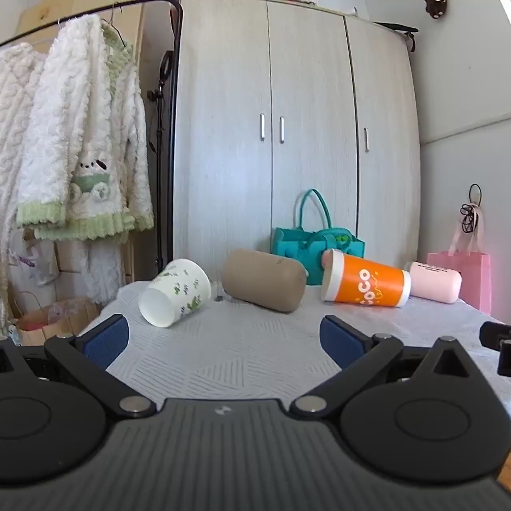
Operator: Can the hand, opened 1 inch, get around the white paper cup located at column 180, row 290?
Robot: no
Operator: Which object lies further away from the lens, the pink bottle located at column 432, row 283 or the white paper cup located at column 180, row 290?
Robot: pink bottle
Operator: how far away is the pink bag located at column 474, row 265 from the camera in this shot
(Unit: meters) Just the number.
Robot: 0.693
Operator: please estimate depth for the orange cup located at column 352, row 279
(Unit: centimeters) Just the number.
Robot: 39.8
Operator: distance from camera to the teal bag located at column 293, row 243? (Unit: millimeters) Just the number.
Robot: 857
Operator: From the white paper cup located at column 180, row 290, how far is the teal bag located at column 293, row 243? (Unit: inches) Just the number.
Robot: 22.8
